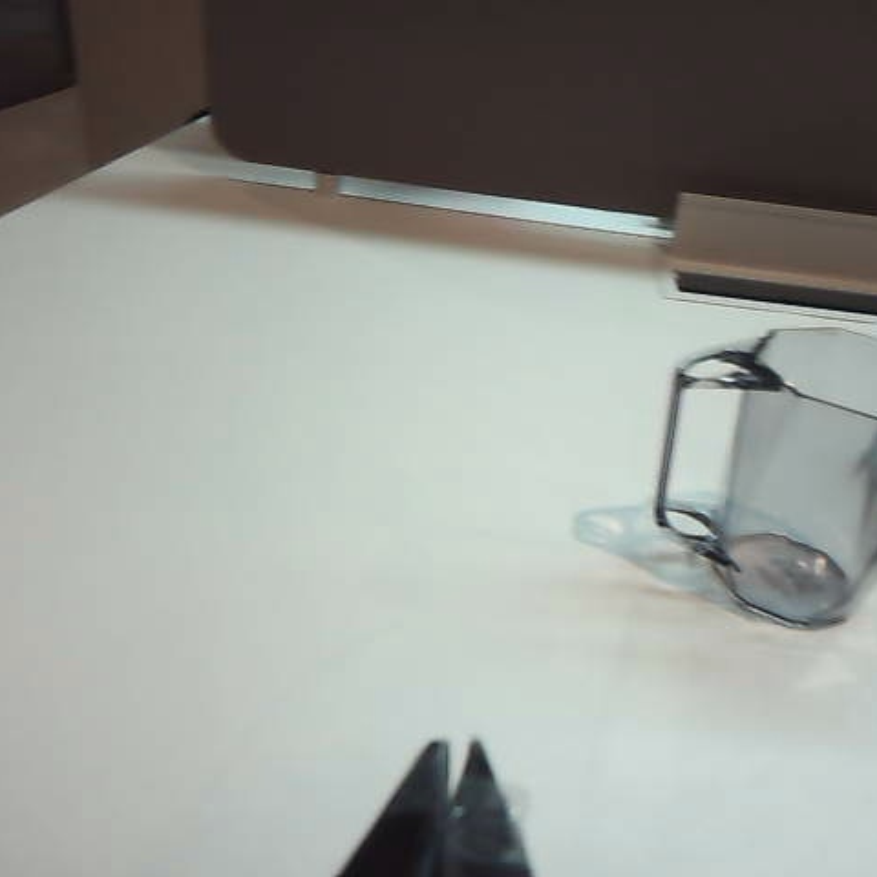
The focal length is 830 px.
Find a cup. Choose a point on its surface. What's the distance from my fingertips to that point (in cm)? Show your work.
Where the fingertips would meet: pixel (455, 773), depth ≈ 9.5 cm
Cup: pixel (852, 419), depth ≈ 28.3 cm
Ahead = object depth - fingertip depth = 28.3 - 9.5 = 18.8 cm
Right of the fingertips ≈ 11.7 cm
Down from the fingertips ≈ -4.5 cm
Straight-line distance = √(ahead² + right² + down²) = √(18.8² + 11.7² + (-4.5)²) = 22.6 cm
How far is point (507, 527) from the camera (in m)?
0.374
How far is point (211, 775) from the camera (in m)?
0.253
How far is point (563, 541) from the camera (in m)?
0.370
